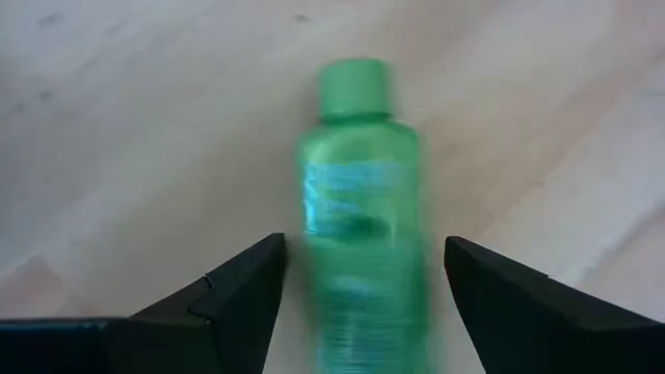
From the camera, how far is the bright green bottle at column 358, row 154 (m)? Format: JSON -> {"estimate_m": 0.107}
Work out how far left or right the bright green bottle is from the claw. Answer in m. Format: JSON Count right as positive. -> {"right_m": -0.003}
